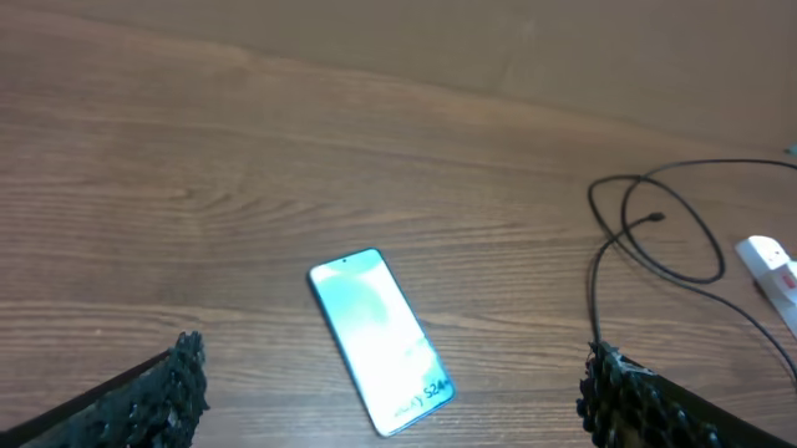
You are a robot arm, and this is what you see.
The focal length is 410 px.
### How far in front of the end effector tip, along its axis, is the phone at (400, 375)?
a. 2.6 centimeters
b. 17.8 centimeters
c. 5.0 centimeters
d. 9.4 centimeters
b

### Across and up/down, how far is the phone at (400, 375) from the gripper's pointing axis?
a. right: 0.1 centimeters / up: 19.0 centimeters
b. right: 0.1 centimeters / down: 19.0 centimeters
b

